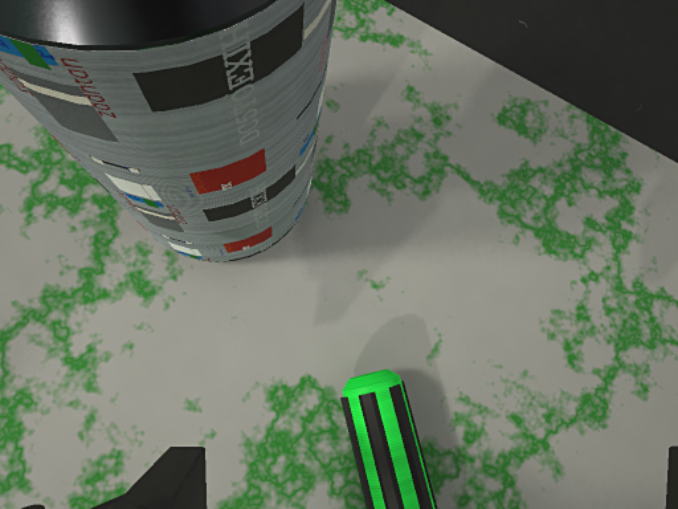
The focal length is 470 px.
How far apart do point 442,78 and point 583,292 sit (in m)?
0.104

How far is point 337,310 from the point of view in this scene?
0.555 ft

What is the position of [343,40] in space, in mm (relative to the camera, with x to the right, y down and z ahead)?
(2, -90, 197)

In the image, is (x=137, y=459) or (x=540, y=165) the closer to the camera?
(x=137, y=459)

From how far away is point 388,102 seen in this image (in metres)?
0.192

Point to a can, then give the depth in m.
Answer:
[180,108], 0.070 m

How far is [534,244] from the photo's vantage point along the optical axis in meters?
0.184

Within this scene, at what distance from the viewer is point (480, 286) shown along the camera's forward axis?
0.582 feet

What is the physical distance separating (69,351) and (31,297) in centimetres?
2.3

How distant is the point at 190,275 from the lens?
166 millimetres

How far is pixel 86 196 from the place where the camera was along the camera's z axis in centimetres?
16.9

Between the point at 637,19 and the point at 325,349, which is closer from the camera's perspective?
the point at 325,349

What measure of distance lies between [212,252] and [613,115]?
0.180 m

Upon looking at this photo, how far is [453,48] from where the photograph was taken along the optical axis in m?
0.202

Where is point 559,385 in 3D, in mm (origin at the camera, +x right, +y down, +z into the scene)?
(81, 48, 172)

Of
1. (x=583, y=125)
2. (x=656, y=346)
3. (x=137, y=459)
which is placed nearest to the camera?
(x=137, y=459)

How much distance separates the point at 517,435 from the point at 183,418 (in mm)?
116

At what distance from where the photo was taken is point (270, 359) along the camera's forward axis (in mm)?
162
